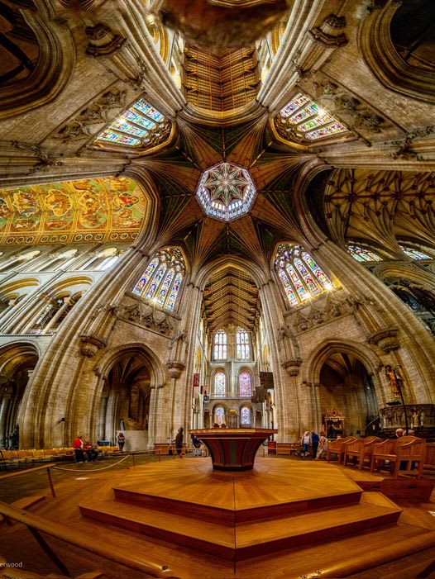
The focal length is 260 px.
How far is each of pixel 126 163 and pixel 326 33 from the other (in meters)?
10.6

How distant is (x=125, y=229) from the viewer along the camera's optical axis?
20453mm

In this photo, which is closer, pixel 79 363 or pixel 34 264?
pixel 79 363

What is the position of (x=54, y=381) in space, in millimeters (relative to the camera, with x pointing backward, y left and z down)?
(-11797, 7320, 4135)

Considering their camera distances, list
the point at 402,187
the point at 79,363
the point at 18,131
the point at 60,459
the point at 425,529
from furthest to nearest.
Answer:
1. the point at 402,187
2. the point at 79,363
3. the point at 60,459
4. the point at 18,131
5. the point at 425,529

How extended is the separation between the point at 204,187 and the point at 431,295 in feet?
55.9

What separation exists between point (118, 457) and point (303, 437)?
880 cm

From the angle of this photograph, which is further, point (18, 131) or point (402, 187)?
point (402, 187)

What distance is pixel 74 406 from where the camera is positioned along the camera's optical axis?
1226 cm

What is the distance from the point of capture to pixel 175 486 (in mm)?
3143

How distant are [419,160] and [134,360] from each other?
2012cm

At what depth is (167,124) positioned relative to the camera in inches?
614

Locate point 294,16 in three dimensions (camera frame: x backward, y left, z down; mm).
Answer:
(-9211, -2719, -9627)

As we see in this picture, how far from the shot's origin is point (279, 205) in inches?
765

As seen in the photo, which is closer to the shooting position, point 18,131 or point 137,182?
point 18,131

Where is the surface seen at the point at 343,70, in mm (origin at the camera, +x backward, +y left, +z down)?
(-9031, -4349, -7557)

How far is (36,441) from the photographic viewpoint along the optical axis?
10742 millimetres

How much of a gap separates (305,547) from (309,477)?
1.62 meters

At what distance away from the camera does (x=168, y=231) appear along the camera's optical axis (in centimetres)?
1955

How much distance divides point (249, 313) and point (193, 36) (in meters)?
29.9

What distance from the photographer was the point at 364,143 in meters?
10.9

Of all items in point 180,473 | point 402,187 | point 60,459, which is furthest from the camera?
point 402,187

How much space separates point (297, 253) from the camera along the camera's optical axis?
64.8 ft
